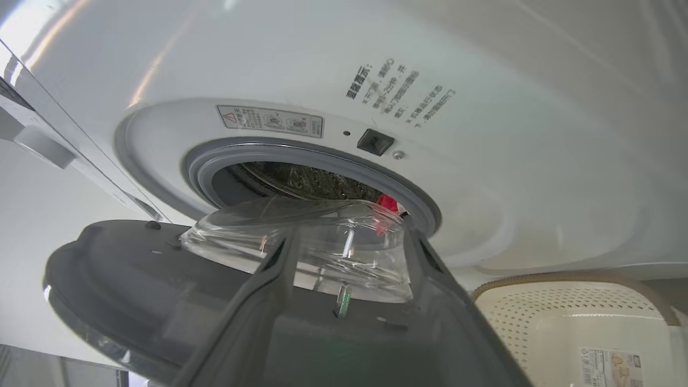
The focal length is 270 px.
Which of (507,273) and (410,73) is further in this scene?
(507,273)

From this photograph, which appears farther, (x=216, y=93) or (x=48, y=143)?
(x=48, y=143)

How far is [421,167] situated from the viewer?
0.217 metres

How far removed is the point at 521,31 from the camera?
120 millimetres

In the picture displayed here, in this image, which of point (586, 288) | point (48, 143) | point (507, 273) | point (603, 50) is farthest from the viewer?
point (507, 273)

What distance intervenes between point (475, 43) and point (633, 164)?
12.4 cm

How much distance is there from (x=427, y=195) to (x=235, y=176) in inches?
11.48

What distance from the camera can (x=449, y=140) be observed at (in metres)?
0.151

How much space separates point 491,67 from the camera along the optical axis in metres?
0.109

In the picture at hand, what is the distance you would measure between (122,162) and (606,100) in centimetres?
40.3

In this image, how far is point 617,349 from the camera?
0.346 meters

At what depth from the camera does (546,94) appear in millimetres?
116

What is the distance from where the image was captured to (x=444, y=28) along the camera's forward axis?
0.102 m

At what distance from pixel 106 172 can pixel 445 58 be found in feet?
1.292

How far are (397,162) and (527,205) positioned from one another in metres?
0.107

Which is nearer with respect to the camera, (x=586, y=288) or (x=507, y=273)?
(x=586, y=288)

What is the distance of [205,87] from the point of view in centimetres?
14.7

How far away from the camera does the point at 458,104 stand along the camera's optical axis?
127mm

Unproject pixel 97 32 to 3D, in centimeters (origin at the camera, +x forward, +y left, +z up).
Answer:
(12.3, 12.1, 7.8)

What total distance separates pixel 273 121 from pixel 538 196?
203mm

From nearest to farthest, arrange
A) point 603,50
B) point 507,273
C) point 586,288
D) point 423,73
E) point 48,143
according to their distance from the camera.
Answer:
1. point 423,73
2. point 603,50
3. point 48,143
4. point 586,288
5. point 507,273

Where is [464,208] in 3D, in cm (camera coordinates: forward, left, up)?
(27.2, -12.5, -1.7)

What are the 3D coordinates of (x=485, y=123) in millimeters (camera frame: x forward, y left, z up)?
(135, -73, 35)
